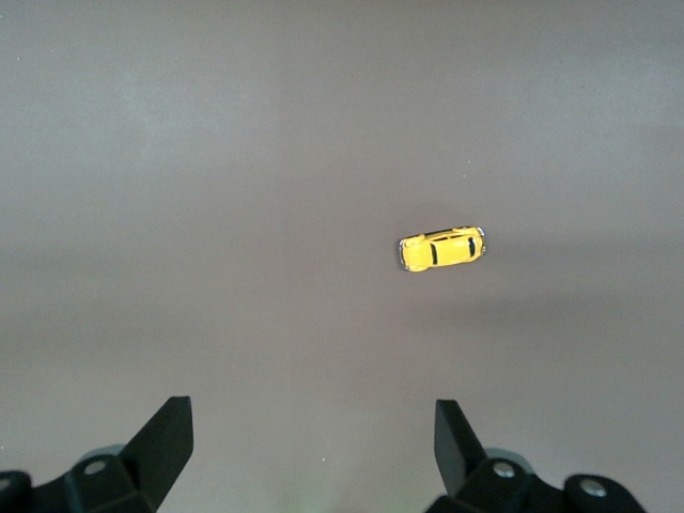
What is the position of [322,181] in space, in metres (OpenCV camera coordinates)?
(-0.030, -0.103, 0.554)

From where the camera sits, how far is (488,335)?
59.6cm

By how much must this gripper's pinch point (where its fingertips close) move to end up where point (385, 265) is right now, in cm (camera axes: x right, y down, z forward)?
(6.7, -4.9, 41.4)

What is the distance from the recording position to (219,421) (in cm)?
63.5

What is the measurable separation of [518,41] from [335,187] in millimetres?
293

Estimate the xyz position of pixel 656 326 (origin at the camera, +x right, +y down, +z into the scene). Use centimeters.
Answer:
(44.6, 9.8, 58.5)

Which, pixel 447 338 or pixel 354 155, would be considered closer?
pixel 354 155

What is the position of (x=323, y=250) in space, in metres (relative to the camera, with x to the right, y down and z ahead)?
(-0.030, -0.010, 0.574)

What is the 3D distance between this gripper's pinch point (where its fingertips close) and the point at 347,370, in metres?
0.46

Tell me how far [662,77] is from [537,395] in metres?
0.46

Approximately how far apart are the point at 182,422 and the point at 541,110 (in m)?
0.55

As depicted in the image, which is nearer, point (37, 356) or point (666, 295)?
point (666, 295)

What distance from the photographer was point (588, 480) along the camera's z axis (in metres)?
0.10

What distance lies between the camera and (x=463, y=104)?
20.83 inches

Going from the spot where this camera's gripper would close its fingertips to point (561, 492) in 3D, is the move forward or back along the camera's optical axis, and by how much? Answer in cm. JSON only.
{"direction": "back", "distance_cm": 6.2}

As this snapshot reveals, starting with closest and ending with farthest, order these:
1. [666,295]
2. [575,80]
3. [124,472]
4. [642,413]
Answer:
[124,472], [575,80], [666,295], [642,413]

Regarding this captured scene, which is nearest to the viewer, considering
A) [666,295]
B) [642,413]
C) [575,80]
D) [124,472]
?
[124,472]

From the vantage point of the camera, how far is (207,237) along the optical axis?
57.3 cm

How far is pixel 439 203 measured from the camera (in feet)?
1.83

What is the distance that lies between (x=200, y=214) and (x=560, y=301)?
1.701ft

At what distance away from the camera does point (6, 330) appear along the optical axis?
60.9 centimetres

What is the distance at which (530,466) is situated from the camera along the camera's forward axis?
63.8cm

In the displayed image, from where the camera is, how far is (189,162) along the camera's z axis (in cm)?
55.2

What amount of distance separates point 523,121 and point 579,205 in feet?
0.45

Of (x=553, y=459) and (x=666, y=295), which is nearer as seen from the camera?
(x=666, y=295)

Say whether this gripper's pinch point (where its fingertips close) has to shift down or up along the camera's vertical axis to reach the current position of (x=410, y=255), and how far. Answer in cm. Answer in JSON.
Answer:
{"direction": "up", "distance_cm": 6.3}

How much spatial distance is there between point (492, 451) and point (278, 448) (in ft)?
1.09
